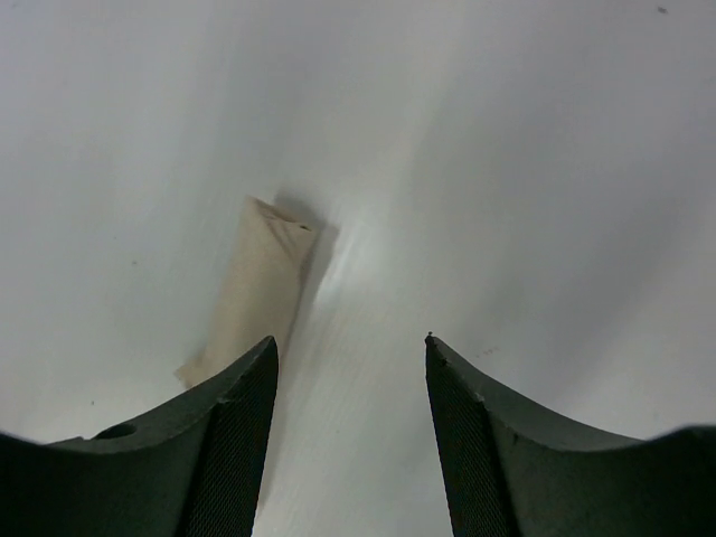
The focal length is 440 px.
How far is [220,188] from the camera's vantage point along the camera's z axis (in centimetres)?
32.1

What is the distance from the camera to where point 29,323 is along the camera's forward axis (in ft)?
1.35

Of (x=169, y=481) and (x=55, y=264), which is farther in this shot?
(x=55, y=264)

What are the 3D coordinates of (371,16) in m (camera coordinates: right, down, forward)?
(0.010, -0.158, 0.270)

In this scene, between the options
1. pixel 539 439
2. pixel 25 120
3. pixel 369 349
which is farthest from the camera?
pixel 25 120

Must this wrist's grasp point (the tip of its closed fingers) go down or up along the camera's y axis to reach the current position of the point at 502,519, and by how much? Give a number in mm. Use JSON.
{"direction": "down", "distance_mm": 21}

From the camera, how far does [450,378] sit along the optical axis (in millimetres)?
108

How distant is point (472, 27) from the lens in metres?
0.25

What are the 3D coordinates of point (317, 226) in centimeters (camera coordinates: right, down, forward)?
(-2.6, -2.9, 29.7)

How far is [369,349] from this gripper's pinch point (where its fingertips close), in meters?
0.15

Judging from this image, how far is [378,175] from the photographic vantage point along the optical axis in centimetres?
27.8

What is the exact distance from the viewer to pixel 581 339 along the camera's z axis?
0.813 ft

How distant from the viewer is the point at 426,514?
0.29 meters

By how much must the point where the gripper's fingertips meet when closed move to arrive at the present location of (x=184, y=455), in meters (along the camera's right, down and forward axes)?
(-0.024, 0.007, -0.083)

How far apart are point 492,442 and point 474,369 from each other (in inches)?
1.02

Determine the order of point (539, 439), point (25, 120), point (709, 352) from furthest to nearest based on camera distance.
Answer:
point (25, 120)
point (709, 352)
point (539, 439)

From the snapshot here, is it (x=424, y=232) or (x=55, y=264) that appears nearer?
(x=424, y=232)

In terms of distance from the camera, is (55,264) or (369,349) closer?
(369,349)

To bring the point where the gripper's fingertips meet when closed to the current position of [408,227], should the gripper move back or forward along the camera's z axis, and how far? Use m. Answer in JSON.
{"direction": "forward", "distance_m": 0.126}

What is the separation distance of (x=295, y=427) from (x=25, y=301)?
0.976 ft

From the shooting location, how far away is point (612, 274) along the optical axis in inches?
9.40

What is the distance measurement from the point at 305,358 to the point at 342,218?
0.337 feet

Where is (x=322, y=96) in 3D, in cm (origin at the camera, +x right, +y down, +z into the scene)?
(-2.2, -11.3, 28.6)

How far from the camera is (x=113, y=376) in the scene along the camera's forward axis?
381 mm

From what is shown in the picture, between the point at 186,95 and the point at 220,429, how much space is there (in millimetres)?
305

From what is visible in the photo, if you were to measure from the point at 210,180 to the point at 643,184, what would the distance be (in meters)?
0.28

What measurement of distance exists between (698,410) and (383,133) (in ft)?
0.77
